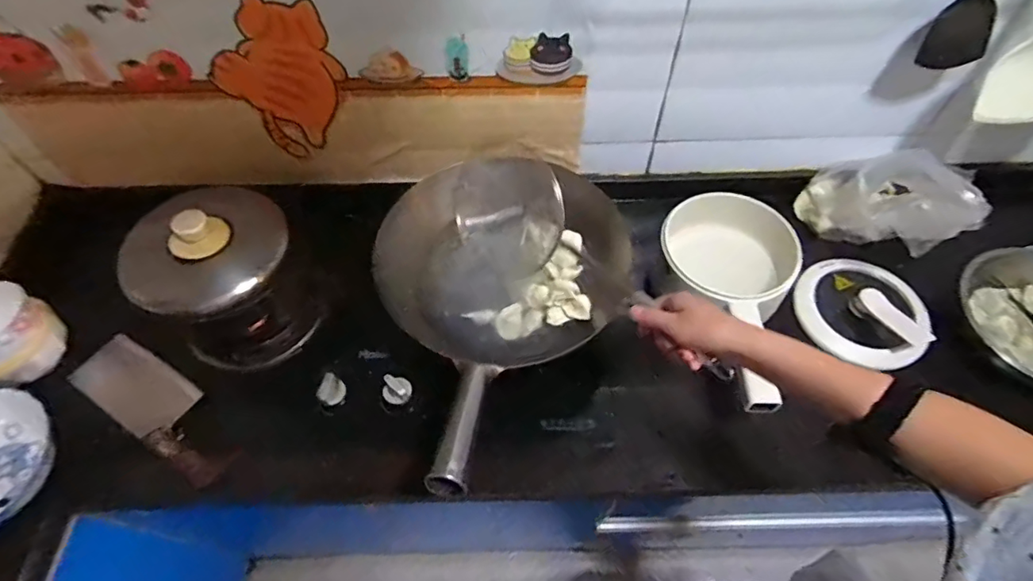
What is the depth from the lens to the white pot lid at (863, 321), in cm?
84.5
